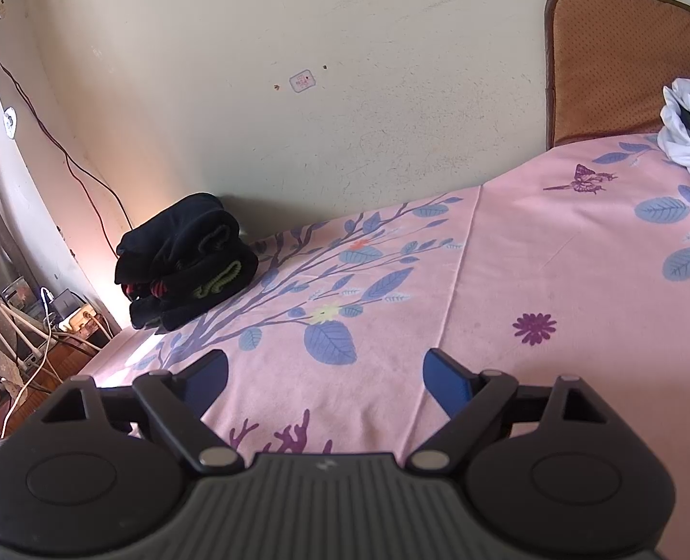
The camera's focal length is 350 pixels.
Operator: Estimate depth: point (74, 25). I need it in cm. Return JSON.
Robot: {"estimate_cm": 37.0}
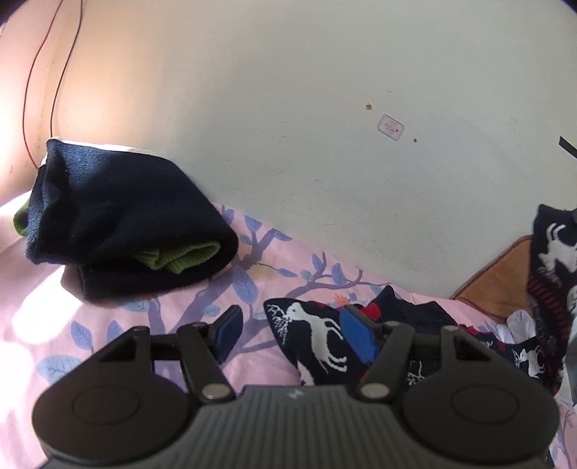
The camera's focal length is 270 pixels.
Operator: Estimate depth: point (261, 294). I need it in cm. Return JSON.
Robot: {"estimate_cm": 27.2}
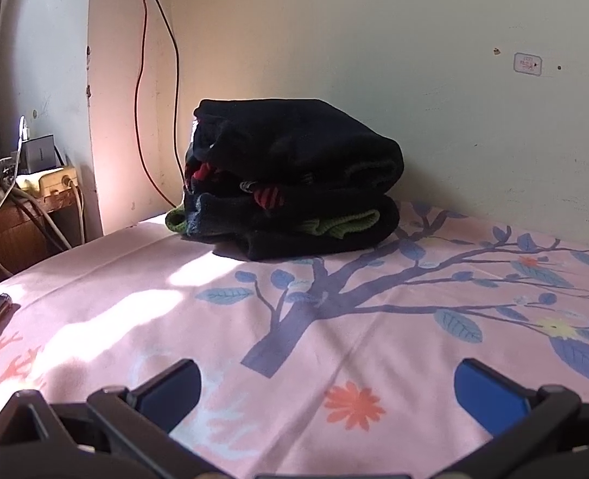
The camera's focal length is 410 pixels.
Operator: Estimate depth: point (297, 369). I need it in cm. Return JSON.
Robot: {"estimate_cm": 22.1}
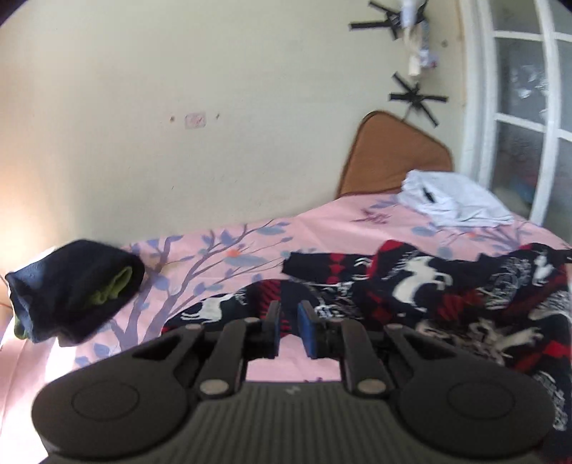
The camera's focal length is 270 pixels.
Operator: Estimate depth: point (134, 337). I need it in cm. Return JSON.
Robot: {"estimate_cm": 21.7}
